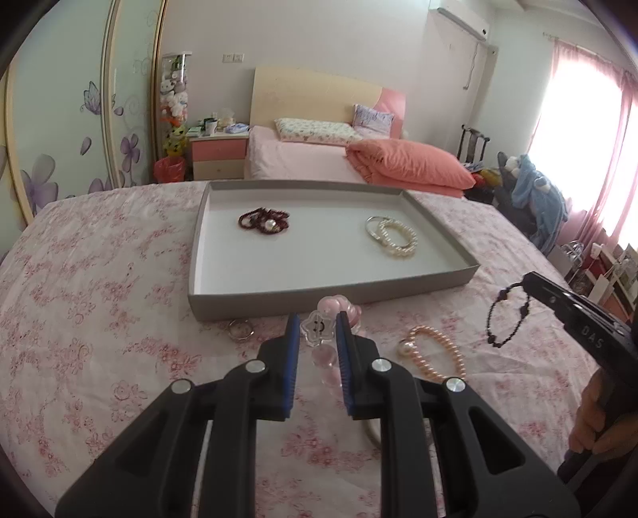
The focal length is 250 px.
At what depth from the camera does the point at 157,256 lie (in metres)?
0.232

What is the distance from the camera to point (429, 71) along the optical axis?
185.9 cm

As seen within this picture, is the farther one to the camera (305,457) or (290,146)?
(290,146)

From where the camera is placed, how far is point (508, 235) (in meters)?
0.467

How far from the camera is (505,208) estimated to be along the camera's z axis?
5.260 feet

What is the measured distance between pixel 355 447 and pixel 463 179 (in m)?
1.537

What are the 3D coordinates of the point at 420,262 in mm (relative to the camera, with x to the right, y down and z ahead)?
(135, 4, 304)

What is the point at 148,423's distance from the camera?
45 millimetres

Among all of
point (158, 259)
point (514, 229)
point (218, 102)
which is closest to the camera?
point (158, 259)

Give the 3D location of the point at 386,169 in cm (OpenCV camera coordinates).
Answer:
(34.4, -45.4, 114.1)

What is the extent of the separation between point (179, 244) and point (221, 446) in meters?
0.259

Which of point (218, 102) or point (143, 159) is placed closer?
point (143, 159)

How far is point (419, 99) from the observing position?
82.34 inches

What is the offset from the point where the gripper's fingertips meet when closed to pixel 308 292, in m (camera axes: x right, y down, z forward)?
(-0.007, -0.009, 0.064)

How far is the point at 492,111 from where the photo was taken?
78.06 inches

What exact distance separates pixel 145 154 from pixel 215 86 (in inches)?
32.12

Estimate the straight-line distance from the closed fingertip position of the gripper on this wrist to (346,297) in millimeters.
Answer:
88

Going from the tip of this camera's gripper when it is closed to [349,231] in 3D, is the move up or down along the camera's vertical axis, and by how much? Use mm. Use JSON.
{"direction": "up", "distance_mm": 73}

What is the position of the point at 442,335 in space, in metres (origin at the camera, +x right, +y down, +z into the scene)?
(0.125, 0.076, 0.215)

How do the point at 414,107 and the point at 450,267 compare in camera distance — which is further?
the point at 414,107

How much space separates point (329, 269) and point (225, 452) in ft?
0.750

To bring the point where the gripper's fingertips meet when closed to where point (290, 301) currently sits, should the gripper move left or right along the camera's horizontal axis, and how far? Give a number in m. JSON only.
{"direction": "left", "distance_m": 0.022}

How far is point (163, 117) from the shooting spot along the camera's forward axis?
4.720ft

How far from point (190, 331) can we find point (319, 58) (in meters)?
2.342

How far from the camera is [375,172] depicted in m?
1.255

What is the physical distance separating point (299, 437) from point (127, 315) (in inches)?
7.09

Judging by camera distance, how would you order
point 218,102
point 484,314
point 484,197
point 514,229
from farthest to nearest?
1. point 484,197
2. point 218,102
3. point 514,229
4. point 484,314
